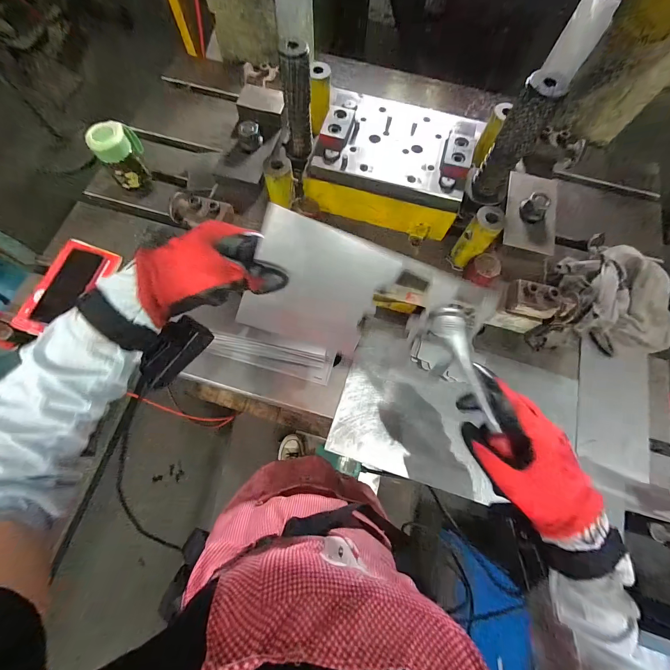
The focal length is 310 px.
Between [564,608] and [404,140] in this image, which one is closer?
[564,608]

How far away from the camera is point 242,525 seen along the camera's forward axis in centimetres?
40.9

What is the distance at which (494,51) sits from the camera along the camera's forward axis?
1.516m

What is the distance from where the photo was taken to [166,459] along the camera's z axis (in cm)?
140.3

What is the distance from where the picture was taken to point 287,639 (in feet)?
0.566

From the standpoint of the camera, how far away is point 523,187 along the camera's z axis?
0.508 metres

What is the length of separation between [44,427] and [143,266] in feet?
0.459

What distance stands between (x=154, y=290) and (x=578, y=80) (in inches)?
36.75

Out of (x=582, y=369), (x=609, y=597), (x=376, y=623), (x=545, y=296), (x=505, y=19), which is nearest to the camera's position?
(x=376, y=623)

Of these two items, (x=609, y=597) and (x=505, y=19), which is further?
(x=505, y=19)

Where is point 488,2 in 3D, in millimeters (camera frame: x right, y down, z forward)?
(711, -1540, 1423)

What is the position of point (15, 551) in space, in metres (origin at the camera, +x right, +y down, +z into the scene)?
(-0.228, 0.154, 0.219)

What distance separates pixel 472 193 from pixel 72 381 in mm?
545

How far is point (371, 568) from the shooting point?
302 millimetres

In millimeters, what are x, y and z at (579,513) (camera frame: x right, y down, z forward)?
(204, 149, 256)

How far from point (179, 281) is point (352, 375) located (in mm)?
377

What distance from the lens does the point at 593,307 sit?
0.575 metres

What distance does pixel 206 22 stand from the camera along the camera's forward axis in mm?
917

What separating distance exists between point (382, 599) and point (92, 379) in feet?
0.882

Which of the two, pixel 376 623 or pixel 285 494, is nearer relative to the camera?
pixel 376 623

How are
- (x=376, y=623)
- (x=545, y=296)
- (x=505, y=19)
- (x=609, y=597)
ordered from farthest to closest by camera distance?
(x=505, y=19) > (x=545, y=296) > (x=609, y=597) > (x=376, y=623)

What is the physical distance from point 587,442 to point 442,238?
1.467ft

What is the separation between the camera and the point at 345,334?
0.564 metres
